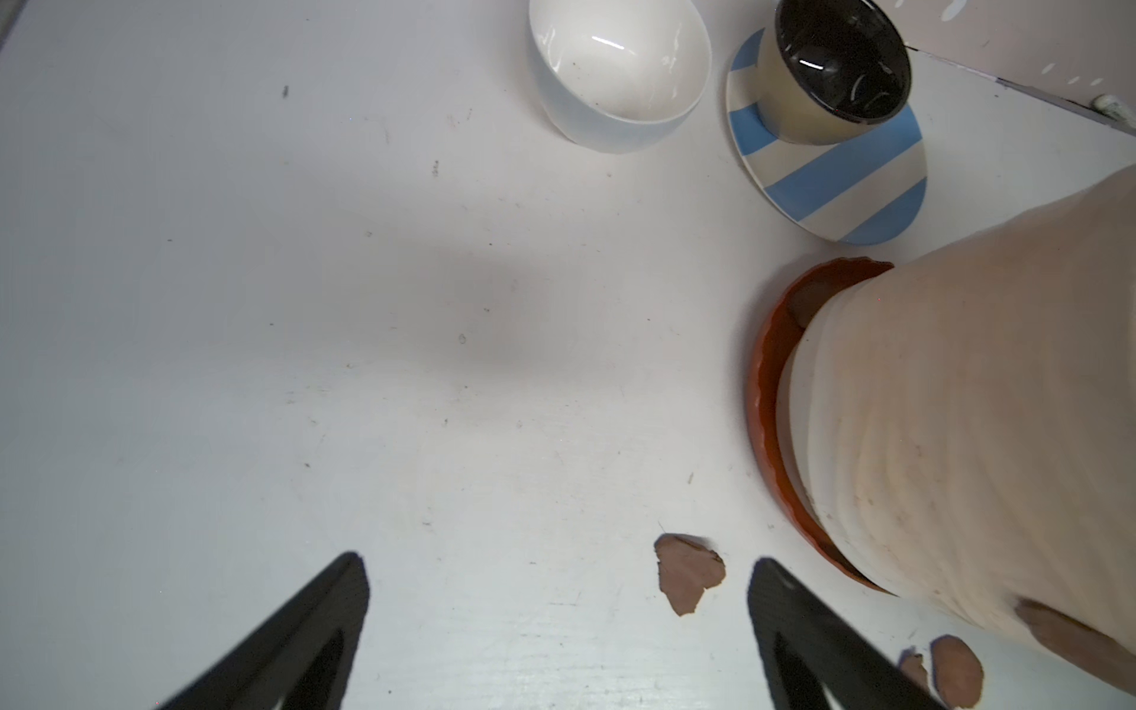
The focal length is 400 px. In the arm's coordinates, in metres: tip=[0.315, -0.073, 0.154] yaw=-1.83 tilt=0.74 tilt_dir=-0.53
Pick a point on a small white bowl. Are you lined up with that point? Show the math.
Small white bowl: pixel (615, 80)
Where the gripper would land if it went straight down: (502, 501)
Gap right in the image ≈ 0.072 m
Gap up in the image ≈ 0.272 m
Image right, in the arm's axes = (cos(yaw), sin(yaw)) = (cos(-1.83), sin(-1.83)) = (-0.256, -0.967)
Image up, in the arm's axes = (-sin(yaw), cos(yaw)) = (0.967, -0.256)
Move = gap right × image right + gap up × image up = 0.072 × (-0.256, -0.967) + 0.272 × (0.967, -0.256) = (0.245, -0.139) m
New position = tip + move = (0.315, -0.073) + (0.245, -0.139) = (0.560, -0.212) m
Distance to move = √(0.245² + (-0.139)²) = 0.282 m
Lined up (within 0.02 m)? 0.282 ≥ 0.02, so no
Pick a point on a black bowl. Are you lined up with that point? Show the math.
Black bowl: pixel (836, 60)
Where the gripper would land if it went straight down: (502, 501)
Gap right in the image ≈ 0.247 m
Gap up in the image ≈ 0.305 m
Image right, in the arm's axes = (cos(yaw), sin(yaw)) = (cos(-1.83), sin(-1.83)) = (-0.256, -0.967)
Image up, in the arm's axes = (-sin(yaw), cos(yaw)) = (0.967, -0.256)
Move = gap right × image right + gap up × image up = 0.247 × (-0.256, -0.967) + 0.305 × (0.967, -0.256) = (0.232, -0.317) m
New position = tip + move = (0.315, -0.073) + (0.232, -0.317) = (0.547, -0.390) m
Distance to move = √(0.232² + (-0.317)²) = 0.393 m
Lined up (within 0.02 m)? 0.393 ≥ 0.02, so no
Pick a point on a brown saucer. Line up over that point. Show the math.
Brown saucer: pixel (768, 381)
Where the gripper would land if it went straight down: (502, 501)
Gap right in the image ≈ 0.176 m
Gap up in the image ≈ 0.068 m
Image right, in the arm's axes = (cos(yaw), sin(yaw)) = (cos(-1.83), sin(-1.83)) = (-0.256, -0.967)
Image up, in the arm's axes = (-sin(yaw), cos(yaw)) = (0.967, -0.256)
Move = gap right × image right + gap up × image up = 0.176 × (-0.256, -0.967) + 0.068 × (0.967, -0.256) = (0.021, -0.188) m
New position = tip + move = (0.315, -0.073) + (0.021, -0.188) = (0.336, -0.261) m
Distance to move = √(0.021² + (-0.188)²) = 0.189 m
Lined up before the move (within 0.02 m)? 0.189 ≥ 0.02, so no
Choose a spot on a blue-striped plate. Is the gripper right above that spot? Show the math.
Blue-striped plate: pixel (829, 184)
Where the gripper would land if it went straight down: (502, 501)
Gap right in the image ≈ 0.265 m
Gap up in the image ≈ 0.230 m
Image right, in the arm's axes = (cos(yaw), sin(yaw)) = (cos(-1.83), sin(-1.83)) = (-0.256, -0.967)
Image up, in the arm's axes = (-sin(yaw), cos(yaw)) = (0.967, -0.256)
Move = gap right × image right + gap up × image up = 0.265 × (-0.256, -0.967) + 0.230 × (0.967, -0.256) = (0.155, -0.315) m
New position = tip + move = (0.315, -0.073) + (0.155, -0.315) = (0.470, -0.388) m
Distance to move = √(0.155² + (-0.315)²) = 0.351 m
Lined up (within 0.02 m)? 0.351 ≥ 0.02, so no
